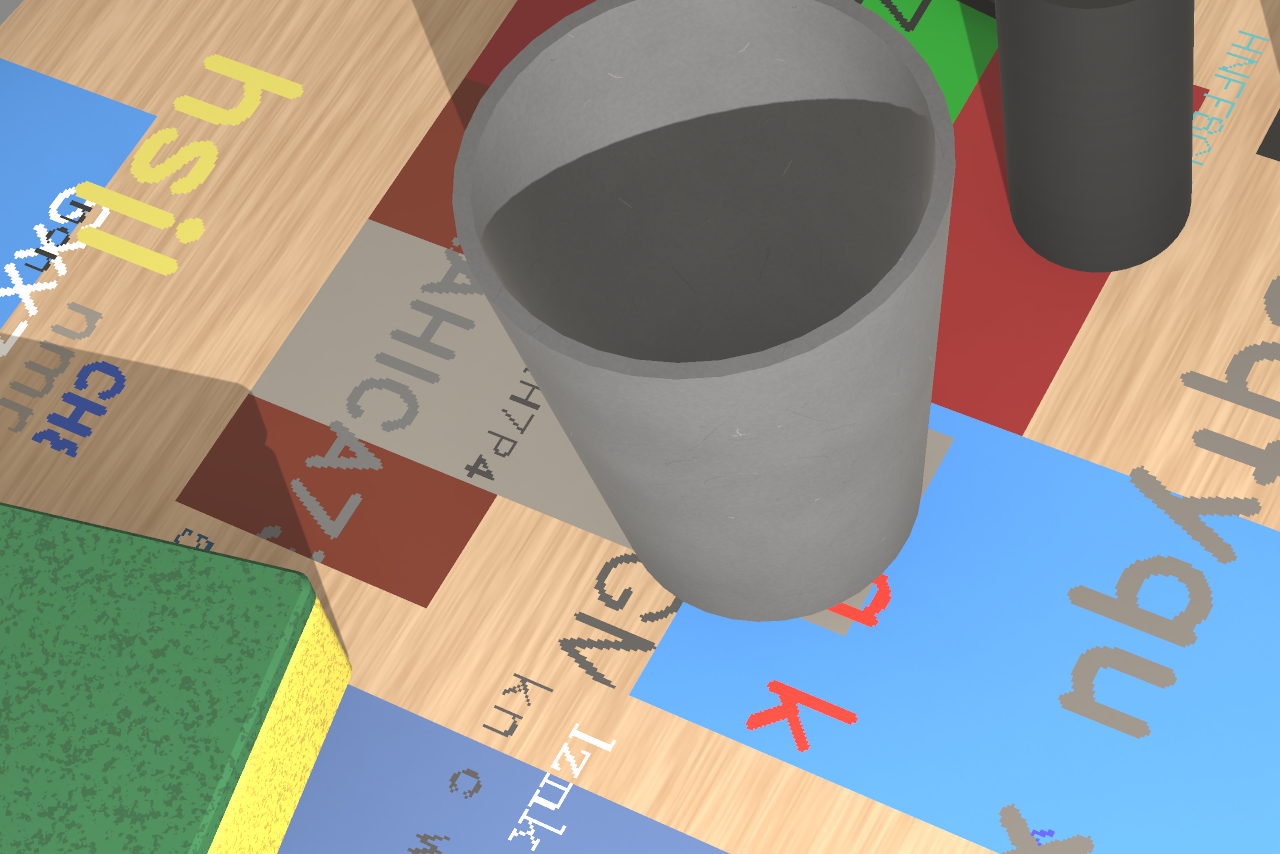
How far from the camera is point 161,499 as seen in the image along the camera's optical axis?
57.1 centimetres

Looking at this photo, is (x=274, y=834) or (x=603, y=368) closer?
(x=603, y=368)

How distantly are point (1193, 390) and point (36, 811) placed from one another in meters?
0.222

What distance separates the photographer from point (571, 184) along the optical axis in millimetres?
507

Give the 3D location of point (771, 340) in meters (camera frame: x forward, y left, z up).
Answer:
(0.556, -0.025, 0.016)

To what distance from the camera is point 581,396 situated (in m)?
0.466

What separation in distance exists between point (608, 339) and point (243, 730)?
0.317 ft

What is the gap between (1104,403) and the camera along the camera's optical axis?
55.1cm

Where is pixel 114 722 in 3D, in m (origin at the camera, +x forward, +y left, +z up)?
(0.506, 0.090, -0.050)

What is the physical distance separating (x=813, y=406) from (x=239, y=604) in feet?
0.376

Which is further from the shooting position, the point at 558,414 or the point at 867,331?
the point at 558,414

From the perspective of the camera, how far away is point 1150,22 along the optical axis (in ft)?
1.665

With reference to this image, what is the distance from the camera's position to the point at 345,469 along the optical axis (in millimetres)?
568

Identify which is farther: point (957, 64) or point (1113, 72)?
point (957, 64)

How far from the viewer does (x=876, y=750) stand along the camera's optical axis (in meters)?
0.520

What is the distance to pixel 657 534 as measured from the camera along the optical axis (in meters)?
0.512

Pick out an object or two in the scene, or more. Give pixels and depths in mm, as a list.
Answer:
- cup [720, 250]: 537 mm

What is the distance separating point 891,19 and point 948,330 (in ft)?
0.256
